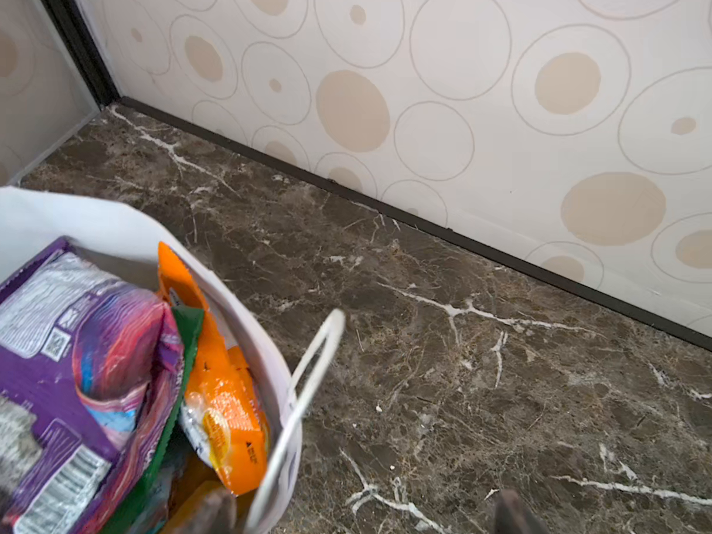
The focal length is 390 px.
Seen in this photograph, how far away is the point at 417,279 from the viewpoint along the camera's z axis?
0.508m

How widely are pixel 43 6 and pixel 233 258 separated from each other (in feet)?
1.408

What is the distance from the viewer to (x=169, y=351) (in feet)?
0.609

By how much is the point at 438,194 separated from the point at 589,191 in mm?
185

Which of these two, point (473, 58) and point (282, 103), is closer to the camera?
point (473, 58)

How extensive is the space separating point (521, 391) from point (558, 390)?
0.045 m

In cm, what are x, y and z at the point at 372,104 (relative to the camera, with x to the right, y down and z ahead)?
(2.1, -18.7, 50.1)

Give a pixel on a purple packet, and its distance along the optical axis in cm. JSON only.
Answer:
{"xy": [43, 409], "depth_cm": 17.0}

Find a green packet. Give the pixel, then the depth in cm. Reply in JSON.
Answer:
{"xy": [147, 482], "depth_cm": 18.4}

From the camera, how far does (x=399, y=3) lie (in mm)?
407

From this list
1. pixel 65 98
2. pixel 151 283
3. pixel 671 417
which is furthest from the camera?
pixel 65 98

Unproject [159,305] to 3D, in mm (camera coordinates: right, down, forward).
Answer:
(-93, 18, 186)

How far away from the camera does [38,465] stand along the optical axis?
158 millimetres

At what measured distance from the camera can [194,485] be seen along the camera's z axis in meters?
0.205

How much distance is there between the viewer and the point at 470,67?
42.0 cm

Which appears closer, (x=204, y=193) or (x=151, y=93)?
(x=204, y=193)

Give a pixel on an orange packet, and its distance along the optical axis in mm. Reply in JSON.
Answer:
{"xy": [226, 427], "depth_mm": 198}

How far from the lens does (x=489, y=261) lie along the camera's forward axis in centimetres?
53.3

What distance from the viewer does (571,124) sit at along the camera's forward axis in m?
0.416

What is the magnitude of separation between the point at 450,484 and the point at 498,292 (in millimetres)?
231

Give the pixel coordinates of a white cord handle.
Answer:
(308, 384)
